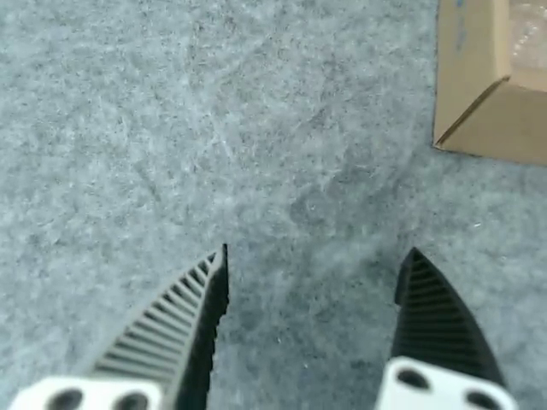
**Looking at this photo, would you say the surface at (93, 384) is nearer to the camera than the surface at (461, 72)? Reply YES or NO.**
YES

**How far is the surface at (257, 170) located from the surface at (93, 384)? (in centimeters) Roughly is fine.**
~11 centimetres

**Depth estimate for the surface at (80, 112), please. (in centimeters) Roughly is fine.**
~18 centimetres

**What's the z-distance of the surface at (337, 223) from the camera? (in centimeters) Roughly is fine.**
~16 centimetres

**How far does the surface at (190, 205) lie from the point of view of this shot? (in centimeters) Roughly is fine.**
~16 centimetres

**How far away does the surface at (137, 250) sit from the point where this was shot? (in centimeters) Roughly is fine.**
~16 centimetres

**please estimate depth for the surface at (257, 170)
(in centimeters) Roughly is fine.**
~17 centimetres

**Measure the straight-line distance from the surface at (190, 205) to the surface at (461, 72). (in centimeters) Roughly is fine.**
~12 centimetres

